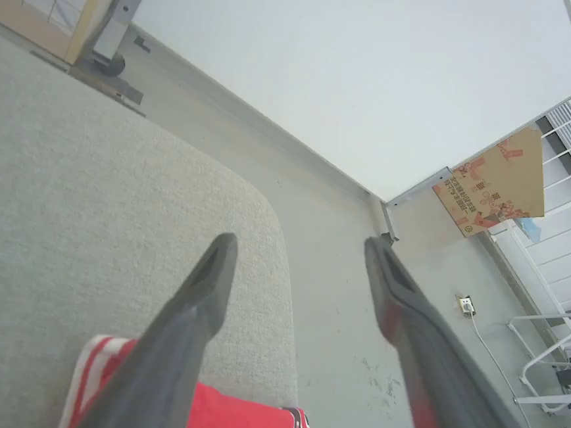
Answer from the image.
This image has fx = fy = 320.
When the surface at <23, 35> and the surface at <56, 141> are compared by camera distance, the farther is the surface at <23, 35>.
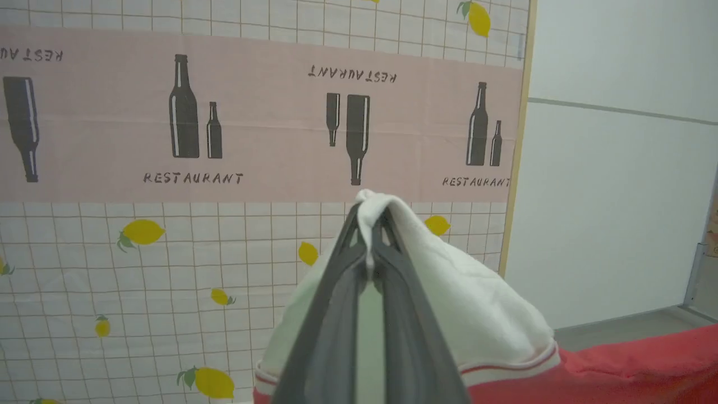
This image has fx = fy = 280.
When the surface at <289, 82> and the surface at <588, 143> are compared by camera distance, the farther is the surface at <588, 143>.
